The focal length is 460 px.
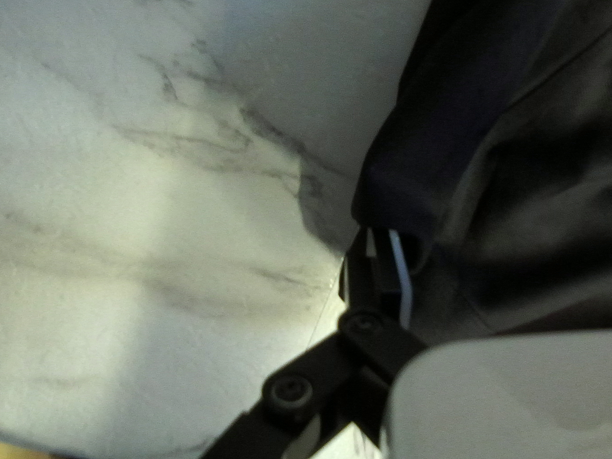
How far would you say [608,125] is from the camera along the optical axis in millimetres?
170

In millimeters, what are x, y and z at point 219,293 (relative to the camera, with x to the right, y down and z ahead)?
(-40, 30, 215)

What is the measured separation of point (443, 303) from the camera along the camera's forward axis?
17.8 cm

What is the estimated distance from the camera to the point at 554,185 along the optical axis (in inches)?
6.72

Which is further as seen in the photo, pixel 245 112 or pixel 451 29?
pixel 245 112

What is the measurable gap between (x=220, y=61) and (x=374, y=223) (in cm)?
8.8

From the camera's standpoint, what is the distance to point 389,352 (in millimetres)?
93

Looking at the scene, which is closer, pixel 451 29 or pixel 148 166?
pixel 451 29

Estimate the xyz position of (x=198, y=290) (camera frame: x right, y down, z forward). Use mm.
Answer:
(-49, 28, 214)

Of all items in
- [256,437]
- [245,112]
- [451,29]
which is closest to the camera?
[256,437]

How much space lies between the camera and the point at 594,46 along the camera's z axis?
0.163 m

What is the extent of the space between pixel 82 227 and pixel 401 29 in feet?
0.505

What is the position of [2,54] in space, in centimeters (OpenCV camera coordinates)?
(-11.2, -6.5, 17.7)

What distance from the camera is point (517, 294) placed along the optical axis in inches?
7.09

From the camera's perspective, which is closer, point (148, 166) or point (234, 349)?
point (148, 166)

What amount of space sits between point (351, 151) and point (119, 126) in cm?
9.3

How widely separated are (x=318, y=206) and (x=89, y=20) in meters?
0.110

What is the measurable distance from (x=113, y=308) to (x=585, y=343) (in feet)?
0.650

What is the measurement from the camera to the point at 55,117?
0.185 m

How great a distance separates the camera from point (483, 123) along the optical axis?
5.69 inches

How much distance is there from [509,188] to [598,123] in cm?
4.0

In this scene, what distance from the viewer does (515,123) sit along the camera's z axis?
17.7cm

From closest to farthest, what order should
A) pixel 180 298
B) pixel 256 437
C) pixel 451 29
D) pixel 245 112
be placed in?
pixel 256 437, pixel 451 29, pixel 245 112, pixel 180 298
